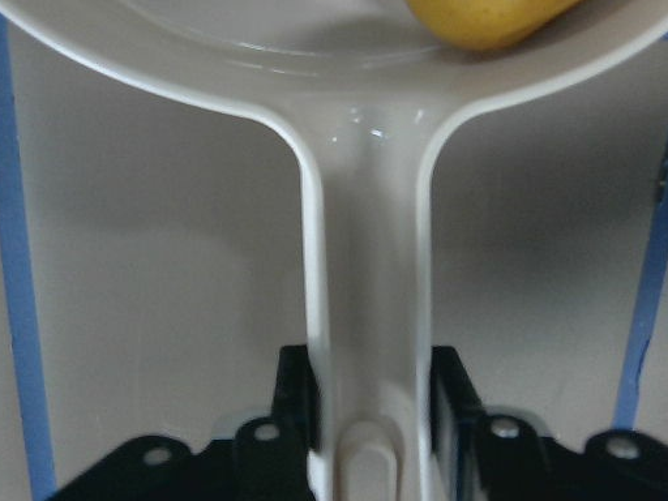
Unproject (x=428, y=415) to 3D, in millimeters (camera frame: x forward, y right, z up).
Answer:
(145, 22, -39)

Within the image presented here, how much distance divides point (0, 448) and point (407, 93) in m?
0.21

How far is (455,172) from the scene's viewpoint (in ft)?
0.72

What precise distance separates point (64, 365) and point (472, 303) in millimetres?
156

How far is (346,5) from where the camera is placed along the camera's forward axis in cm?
18.3

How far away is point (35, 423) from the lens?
0.23m

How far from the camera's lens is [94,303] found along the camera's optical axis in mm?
222

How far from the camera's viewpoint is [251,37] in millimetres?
183

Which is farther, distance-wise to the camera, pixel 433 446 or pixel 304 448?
pixel 433 446

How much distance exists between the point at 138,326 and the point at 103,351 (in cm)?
1.7

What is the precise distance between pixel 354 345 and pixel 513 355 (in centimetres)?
11.7

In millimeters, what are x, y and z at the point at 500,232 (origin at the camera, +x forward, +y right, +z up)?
(229, 62, 7)

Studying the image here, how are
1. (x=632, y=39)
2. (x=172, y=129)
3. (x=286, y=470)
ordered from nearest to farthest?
(x=286, y=470) < (x=632, y=39) < (x=172, y=129)

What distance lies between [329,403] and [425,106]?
7.3cm

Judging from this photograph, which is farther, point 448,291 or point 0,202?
point 448,291

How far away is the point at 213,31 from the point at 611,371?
20.2cm

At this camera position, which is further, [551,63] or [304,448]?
[551,63]

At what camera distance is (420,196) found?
0.14 m

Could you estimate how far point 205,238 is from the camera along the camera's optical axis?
21.9cm

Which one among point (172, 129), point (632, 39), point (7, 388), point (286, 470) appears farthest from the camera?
point (7, 388)

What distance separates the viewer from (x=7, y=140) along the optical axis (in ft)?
0.66

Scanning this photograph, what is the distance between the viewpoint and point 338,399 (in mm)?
150

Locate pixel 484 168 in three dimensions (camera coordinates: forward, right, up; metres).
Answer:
(0.220, 0.054, 0.030)
